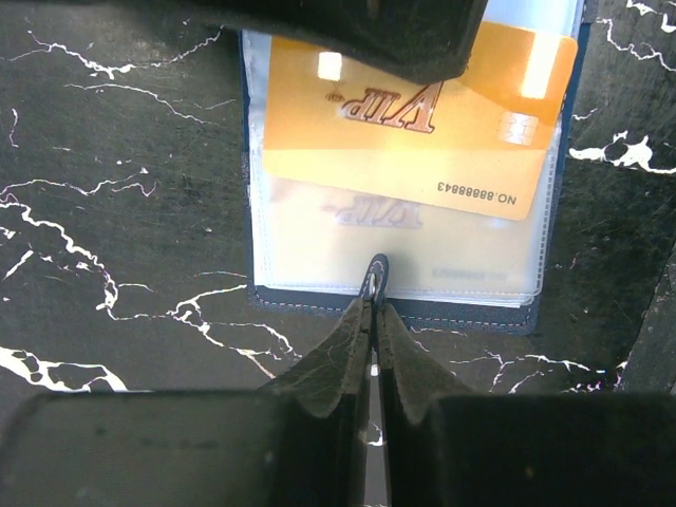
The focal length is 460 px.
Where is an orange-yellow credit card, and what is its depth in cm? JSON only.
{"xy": [442, 143], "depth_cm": 13.8}
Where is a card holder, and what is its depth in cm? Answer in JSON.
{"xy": [467, 269], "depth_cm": 15.7}
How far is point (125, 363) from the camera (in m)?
0.189
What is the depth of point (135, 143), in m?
0.155
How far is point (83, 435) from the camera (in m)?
0.032
